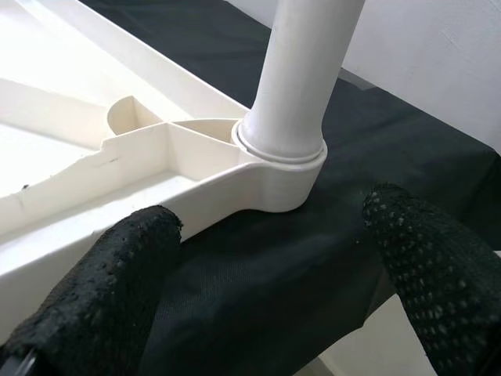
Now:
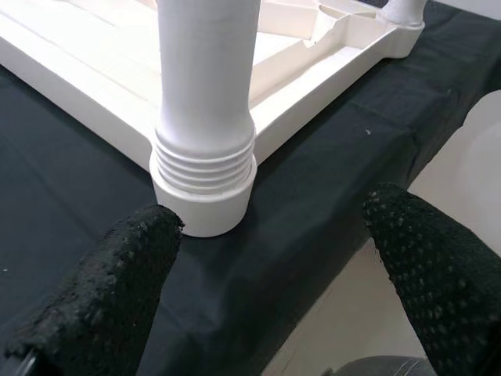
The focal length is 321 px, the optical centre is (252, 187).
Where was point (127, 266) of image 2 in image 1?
on the gripper
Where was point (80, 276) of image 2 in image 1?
on the gripper
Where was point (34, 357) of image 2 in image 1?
on the gripper
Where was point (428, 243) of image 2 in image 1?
on the gripper
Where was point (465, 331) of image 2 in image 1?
on the gripper
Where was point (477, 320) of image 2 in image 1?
on the gripper
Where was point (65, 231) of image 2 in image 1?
out of view
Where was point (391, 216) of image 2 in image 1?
on the gripper
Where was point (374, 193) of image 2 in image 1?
on the gripper
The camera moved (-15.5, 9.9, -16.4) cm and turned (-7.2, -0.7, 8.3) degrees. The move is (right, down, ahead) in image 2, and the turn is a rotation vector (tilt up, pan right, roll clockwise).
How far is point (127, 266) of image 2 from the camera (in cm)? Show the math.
Match in image 1: it moves with the camera, so can't triangulate
Depth ≈ 6.6 cm
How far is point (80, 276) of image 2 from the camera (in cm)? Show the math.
Match in image 1: it moves with the camera, so can't triangulate
Depth ≈ 6.1 cm
